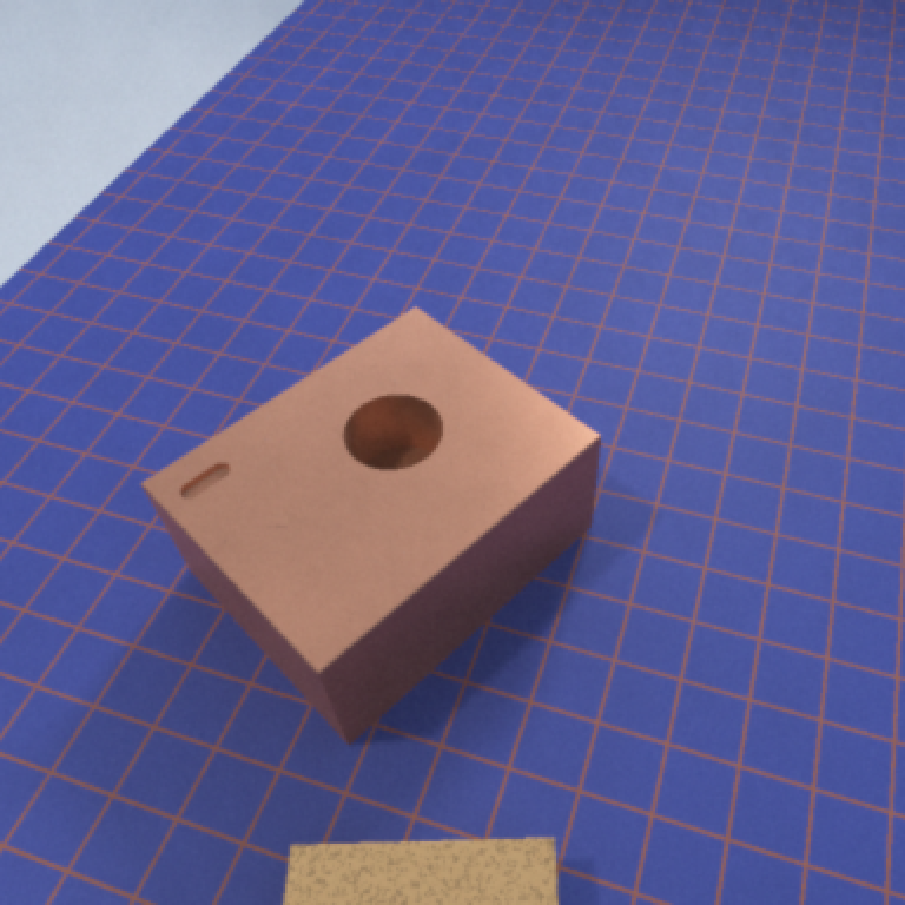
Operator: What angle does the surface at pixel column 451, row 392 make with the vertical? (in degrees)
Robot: 90°
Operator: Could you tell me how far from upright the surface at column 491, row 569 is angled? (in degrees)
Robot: 0°
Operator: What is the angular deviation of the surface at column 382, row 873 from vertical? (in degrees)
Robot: 90°
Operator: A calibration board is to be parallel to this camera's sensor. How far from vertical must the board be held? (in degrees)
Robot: 51°
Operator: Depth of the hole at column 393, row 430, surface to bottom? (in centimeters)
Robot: 3.1 cm
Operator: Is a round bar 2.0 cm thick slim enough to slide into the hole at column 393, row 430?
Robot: Yes
